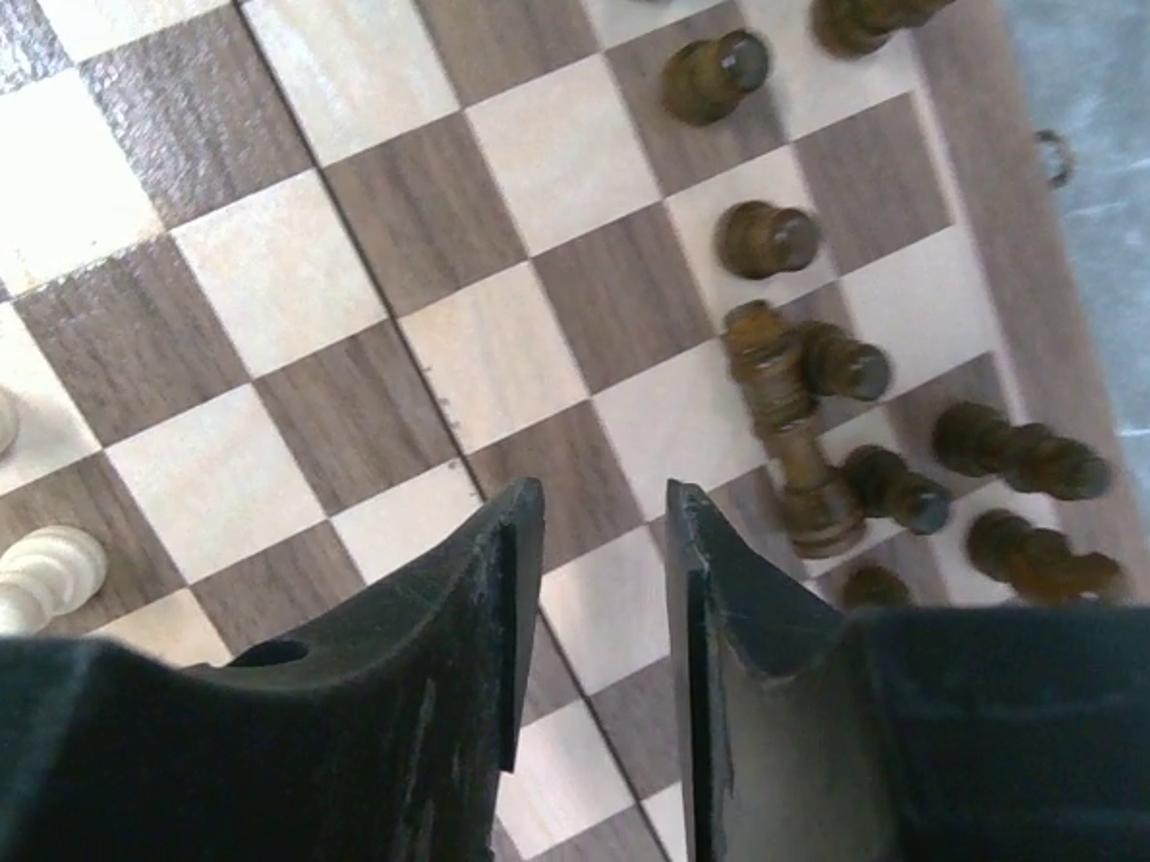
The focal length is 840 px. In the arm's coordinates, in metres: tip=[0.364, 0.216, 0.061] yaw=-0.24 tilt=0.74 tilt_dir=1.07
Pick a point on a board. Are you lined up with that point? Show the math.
Board: pixel (292, 184)
Going straight down, the gripper lands at: (578, 462)
Error right in the image ≈ -0.053 m
Error up in the image ≈ 0.056 m
Image right, in the arm's axes = (cos(yaw), sin(yaw)) = (cos(-0.24), sin(-0.24)) = (0.971, -0.238)
Image up, in the arm's axes = (-sin(yaw), cos(yaw)) = (0.238, 0.971)
Move = error right · image right + error up · image up = -0.053 · (0.971, -0.238) + 0.056 · (0.238, 0.971) = (-0.038, 0.067) m
Goal = tip + move = (0.364, 0.216) + (-0.038, 0.067) = (0.326, 0.283) m
Length of the move = √((-0.038)² + 0.067²) = 0.077 m
Lined up (within 0.02 m)? 0.077 ≥ 0.02, so no
